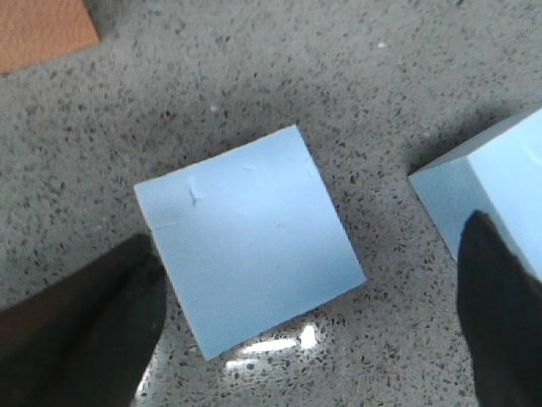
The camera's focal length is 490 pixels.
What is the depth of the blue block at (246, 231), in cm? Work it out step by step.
True size ≈ 5.8 cm
Edge pixels: (215, 157), (285, 320)
Size in the image = √((285 - 215)² + (320 - 157)²) = 177 px
Distance = focal length · true size / size in the image = 490 · 5.8 / 177 = 16.1 cm
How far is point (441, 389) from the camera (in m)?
0.230
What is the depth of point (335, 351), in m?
0.222
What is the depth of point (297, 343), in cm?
21.9
